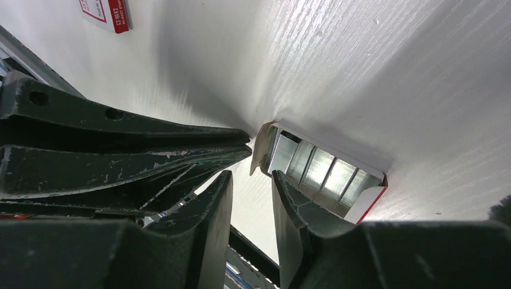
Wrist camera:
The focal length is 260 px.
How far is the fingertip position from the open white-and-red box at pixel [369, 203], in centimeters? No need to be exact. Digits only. 7
